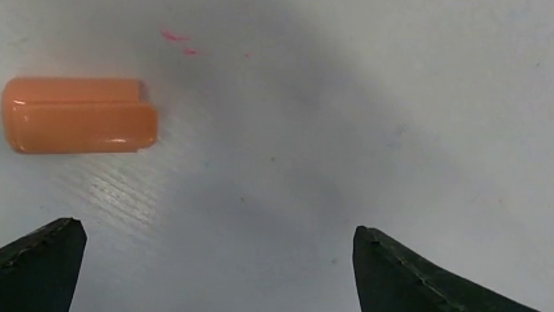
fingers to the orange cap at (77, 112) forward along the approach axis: 3 cm.
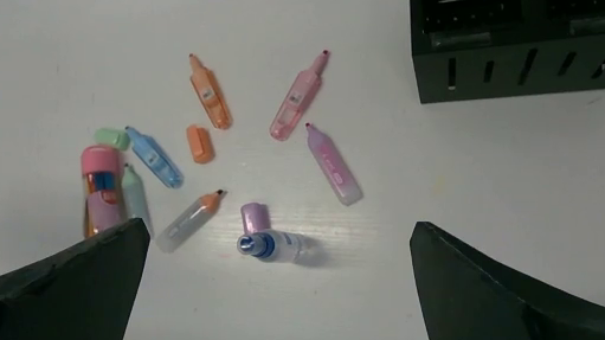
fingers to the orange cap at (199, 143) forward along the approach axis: 30 cm.
